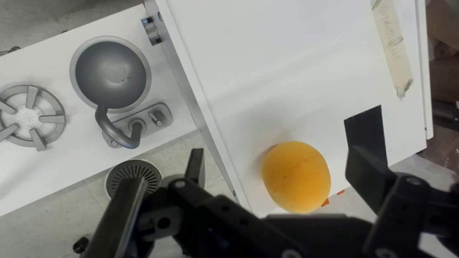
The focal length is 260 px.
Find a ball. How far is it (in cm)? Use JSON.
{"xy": [296, 177], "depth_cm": 23.7}
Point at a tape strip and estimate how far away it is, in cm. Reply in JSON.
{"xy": [392, 46], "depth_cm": 28.3}
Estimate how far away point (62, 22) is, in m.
0.95
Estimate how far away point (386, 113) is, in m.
0.31
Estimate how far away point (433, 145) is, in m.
1.40
